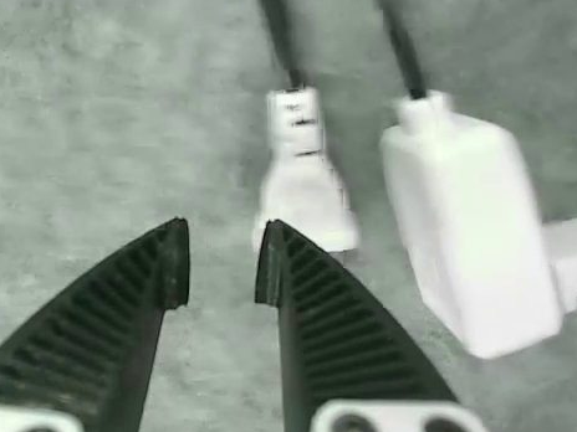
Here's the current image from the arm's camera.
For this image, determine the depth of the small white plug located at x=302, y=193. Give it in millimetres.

Approximately 141 millimetres

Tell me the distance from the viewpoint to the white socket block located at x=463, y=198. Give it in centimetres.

Approximately 11.6 centimetres

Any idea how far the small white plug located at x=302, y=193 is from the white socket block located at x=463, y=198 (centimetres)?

Approximately 3.9 centimetres

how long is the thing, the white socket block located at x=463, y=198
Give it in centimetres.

Approximately 5.8 centimetres

